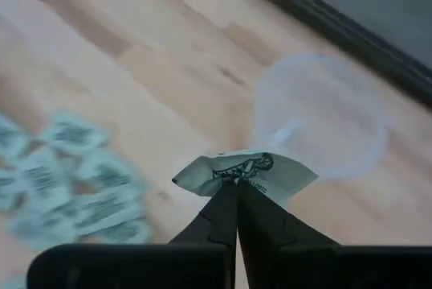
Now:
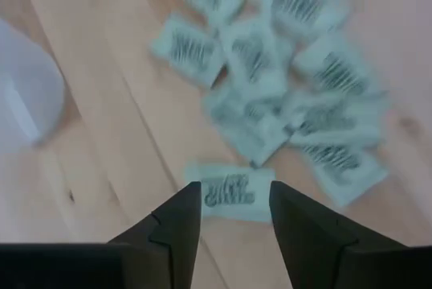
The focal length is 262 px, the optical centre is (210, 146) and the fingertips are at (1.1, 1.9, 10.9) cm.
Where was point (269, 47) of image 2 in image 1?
[53, 170]
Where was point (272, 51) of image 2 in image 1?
[56, 172]
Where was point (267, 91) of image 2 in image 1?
[58, 201]
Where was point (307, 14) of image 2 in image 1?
[79, 139]
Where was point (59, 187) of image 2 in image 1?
out of view
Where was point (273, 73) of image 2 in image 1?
[60, 187]
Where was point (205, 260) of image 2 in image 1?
out of view
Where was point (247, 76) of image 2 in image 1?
[40, 194]
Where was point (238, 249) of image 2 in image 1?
out of view
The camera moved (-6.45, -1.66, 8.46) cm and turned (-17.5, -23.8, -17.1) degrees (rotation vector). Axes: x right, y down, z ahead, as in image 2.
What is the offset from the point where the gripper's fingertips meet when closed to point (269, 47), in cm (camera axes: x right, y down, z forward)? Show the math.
Same point in image 1: (53, 170)
Lens distortion: small
Without the rotation = (53, 170) rotated by (17.5, 23.8, 17.1) degrees = (185, 64)
Parallax in x = 185 − 269 = -84 px
Pixels from centre = 185 − 210 = -25 px
Depth = (focal length × move right − pixels from centre × move ahead) / parallax = (262 × (-6.45) − (-25) × 8.46) / (-84) = (-1689.9 − (-211.5)) / (-84) = -1478.4 / (-84) = 17.6 cm
Right of the camera = (x − centre x) × depth / focal length = (269 − 210) × 17.6 / 262 = 4.0 cm
Down from the camera = (y − centre y) × depth / focal length = (47 − 146) × 17.6 / 262 = -6.7 cm
Offset = (right, down, depth) − fingertips = (4.0, -6.7, 17.6) − (1.1, 1.9, 10.9) = (2.9, -8.6, 6.7) cm
Would the fingertips close on that exact spot? no
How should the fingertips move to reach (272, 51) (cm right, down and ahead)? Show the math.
Same point in image 1: (56, 172)
Lens distortion: small
Without the rotation = (56, 172) rotated by (17.5, 23.8, 17.1) degrees = (187, 66)
Parallax in x = 187 − 272 = -85 px
Pixels from centre = 187 − 210 = -23 px
Depth = (focal length × move right − pixels from centre × move ahead) / parallax = (262 × (-6.45) − (-23) × 8.46) / (-85) = (-1689.9 − (-194.58)) / (-85) = -1495.32 / (-85) = 17.6 cm
Right of the camera = (x − centre x) × depth / focal length = (272 − 210) × 17.6 / 262 = 4.2 cm
Down from the camera = (y − centre y) × depth / focal length = (51 − 146) × 17.6 / 262 = -6.4 cm
Offset = (right, down, depth) − fingertips = (4.2, -6.4, 17.6) − (1.1, 1.9, 10.9) = (3.1, -8.3, 6.7) cm
Would the fingertips close on that exact spot? no
